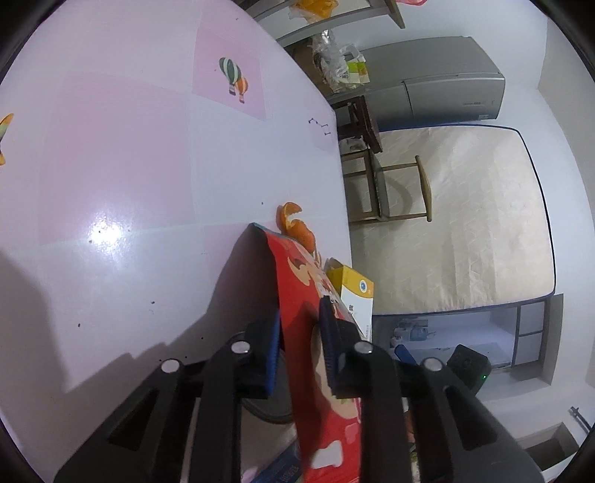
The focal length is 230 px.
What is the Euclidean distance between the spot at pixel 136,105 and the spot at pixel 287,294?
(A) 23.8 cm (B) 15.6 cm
(B) 15.6 cm
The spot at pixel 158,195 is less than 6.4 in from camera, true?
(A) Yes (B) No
(A) Yes
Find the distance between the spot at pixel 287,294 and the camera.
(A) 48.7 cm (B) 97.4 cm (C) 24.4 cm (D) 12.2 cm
(D) 12.2 cm
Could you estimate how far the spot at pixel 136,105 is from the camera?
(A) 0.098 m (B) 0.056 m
(A) 0.098 m
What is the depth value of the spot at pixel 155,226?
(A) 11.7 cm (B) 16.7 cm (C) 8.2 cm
(A) 11.7 cm
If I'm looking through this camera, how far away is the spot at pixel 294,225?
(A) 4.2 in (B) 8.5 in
(B) 8.5 in
